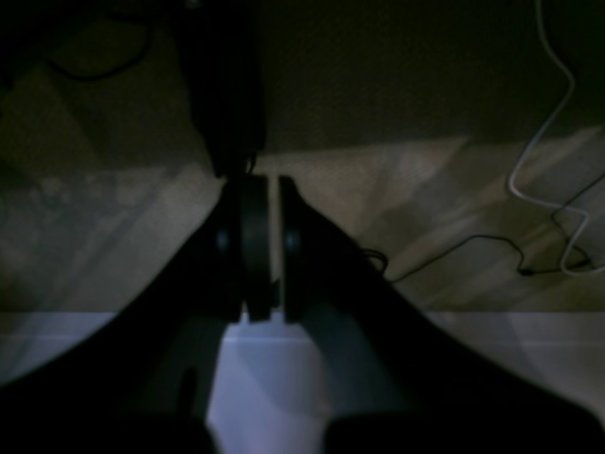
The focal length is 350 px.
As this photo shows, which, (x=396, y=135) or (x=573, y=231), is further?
(x=573, y=231)

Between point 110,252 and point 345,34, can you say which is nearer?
point 345,34

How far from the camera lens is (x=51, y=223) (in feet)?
2.842

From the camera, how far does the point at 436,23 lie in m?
0.533

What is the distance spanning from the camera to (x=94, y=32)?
1.748ft

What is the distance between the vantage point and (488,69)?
1.922ft

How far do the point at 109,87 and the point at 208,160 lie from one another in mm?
227

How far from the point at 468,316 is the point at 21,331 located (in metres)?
1.575

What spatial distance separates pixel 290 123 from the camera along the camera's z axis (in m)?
0.646

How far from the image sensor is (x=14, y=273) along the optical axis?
1027mm

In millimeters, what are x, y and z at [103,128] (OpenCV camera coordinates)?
(-404, -199, 664)

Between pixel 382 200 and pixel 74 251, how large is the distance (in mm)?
868

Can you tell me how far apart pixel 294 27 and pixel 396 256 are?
61.6 centimetres

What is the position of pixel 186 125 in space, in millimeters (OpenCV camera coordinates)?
(-229, -201, 664)

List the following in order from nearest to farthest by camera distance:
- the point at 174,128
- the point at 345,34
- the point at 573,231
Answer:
the point at 345,34 → the point at 174,128 → the point at 573,231

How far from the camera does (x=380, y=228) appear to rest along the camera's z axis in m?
0.857

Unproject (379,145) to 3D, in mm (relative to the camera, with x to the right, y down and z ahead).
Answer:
(147, -157, 688)

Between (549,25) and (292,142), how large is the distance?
42.8 centimetres

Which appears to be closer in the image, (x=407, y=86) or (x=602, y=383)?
(x=407, y=86)

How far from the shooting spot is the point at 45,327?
1.190 metres

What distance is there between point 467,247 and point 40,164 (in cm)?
104.1

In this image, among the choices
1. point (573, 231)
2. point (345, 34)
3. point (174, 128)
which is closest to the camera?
point (345, 34)

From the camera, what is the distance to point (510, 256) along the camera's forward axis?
94.7 centimetres
